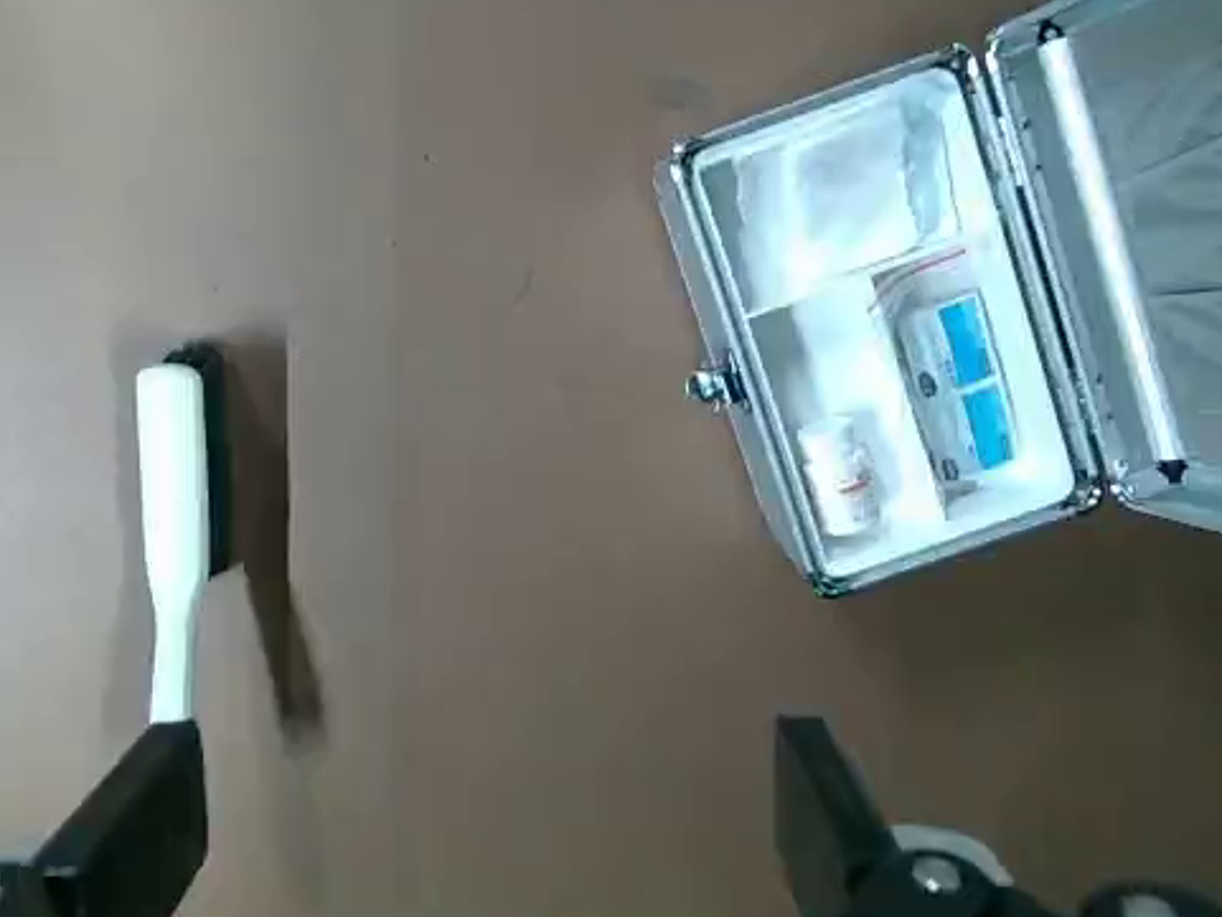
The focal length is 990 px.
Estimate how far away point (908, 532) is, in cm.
52.3
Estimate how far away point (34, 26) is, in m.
0.594
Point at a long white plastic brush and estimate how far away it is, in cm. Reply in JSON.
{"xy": [174, 453], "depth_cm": 58.4}
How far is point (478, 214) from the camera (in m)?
0.608
